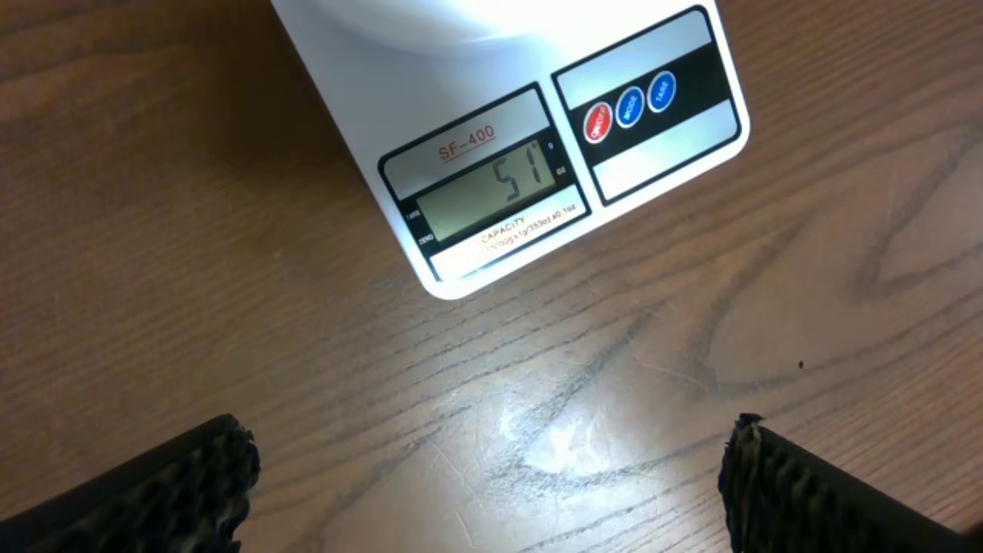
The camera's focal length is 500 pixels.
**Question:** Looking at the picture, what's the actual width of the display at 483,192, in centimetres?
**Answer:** 1.7 cm

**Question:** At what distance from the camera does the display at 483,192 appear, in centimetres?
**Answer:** 19.0 cm

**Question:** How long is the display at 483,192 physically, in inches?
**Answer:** 2.0 in

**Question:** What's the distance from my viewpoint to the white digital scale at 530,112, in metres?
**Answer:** 0.187 m

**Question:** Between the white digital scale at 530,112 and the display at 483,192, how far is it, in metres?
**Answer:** 0.035 m

